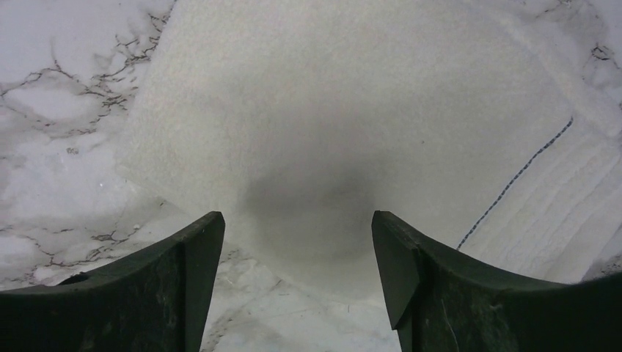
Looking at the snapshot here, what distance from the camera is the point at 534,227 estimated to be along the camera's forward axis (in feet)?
0.714

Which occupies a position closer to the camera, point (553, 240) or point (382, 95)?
point (382, 95)

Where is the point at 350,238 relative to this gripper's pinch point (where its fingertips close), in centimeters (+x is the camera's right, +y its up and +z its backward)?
(3.2, -2.3, -6.7)

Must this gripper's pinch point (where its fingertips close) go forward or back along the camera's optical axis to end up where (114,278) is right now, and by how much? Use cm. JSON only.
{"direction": "back", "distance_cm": 7.6}

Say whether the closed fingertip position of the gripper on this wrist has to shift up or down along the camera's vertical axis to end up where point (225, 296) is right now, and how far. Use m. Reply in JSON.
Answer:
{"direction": "down", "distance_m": 0.066}

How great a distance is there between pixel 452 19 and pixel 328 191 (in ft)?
0.423

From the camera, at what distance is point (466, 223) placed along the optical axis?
0.216 meters

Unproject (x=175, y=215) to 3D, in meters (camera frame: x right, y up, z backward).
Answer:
(-0.092, -0.025, -0.213)

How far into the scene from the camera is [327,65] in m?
0.191

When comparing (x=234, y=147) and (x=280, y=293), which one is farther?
(x=280, y=293)

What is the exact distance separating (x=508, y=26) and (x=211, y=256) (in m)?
0.211

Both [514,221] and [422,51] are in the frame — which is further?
[514,221]

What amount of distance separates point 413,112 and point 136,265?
170 mm

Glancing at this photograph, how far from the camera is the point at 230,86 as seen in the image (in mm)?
195

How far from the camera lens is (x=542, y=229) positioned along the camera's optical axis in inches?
8.57

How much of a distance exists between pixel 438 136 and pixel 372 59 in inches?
2.53

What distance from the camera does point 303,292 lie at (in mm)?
225

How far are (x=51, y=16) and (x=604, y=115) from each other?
0.347 m

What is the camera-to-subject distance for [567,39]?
0.193 m

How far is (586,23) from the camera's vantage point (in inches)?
7.51

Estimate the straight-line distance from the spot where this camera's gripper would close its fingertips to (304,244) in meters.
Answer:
0.073

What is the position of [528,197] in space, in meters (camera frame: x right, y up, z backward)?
(0.145, -0.013, -0.213)

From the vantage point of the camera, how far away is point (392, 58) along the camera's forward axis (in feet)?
0.622

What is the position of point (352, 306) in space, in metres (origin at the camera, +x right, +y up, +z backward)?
(0.028, -0.092, -0.228)

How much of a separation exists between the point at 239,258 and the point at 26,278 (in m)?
0.151
